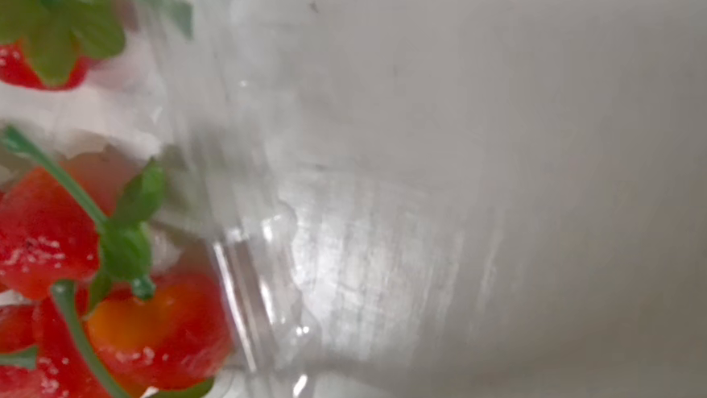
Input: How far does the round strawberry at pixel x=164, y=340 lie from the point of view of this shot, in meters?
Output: Approximately 0.094 meters.
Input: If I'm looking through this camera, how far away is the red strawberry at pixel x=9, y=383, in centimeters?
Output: Approximately 11.1 centimeters.
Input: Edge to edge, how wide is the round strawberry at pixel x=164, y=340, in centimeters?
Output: Roughly 1.6 centimeters.
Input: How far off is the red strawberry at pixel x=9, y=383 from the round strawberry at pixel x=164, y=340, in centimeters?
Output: roughly 4.3 centimeters
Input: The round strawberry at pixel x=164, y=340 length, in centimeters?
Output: That's around 2.3 centimeters.
